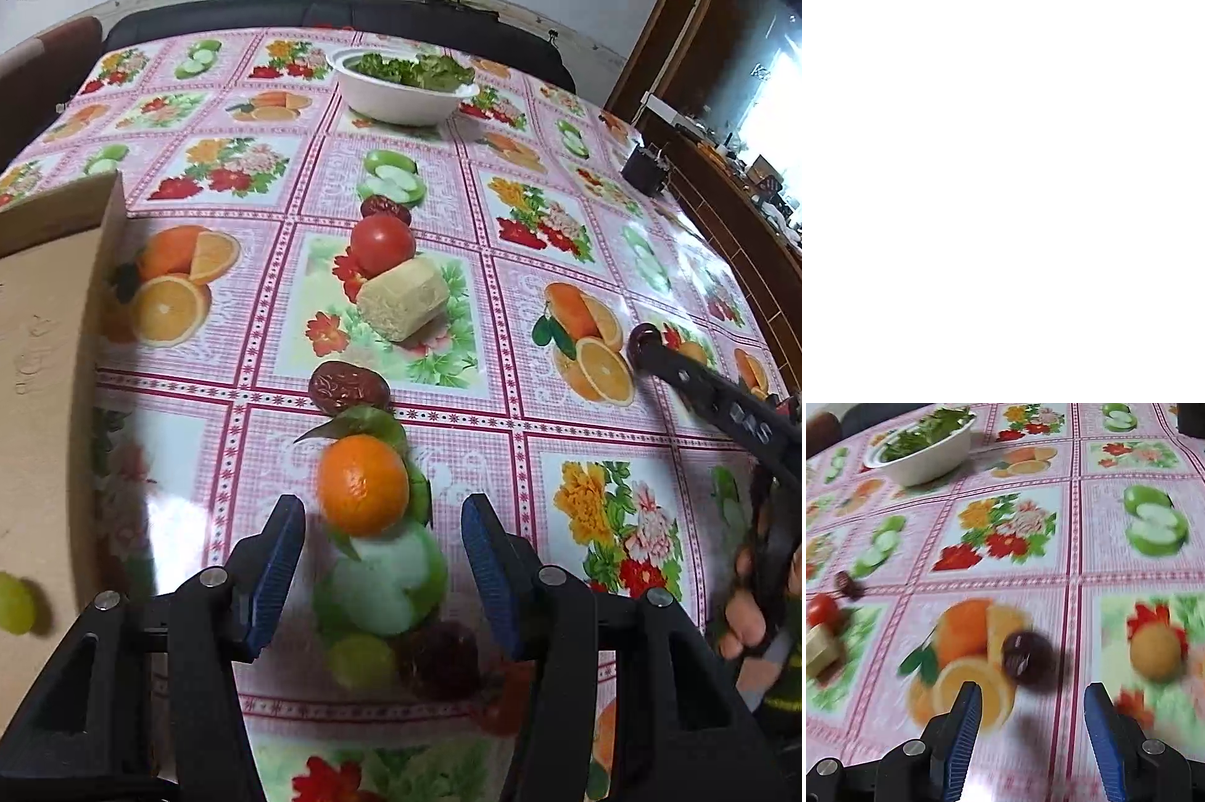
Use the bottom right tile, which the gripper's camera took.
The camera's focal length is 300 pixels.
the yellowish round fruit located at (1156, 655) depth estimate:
12.2cm
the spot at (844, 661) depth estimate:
19.5cm
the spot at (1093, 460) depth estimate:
28.0cm
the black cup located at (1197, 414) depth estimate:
25.7cm
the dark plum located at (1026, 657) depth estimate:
13.5cm
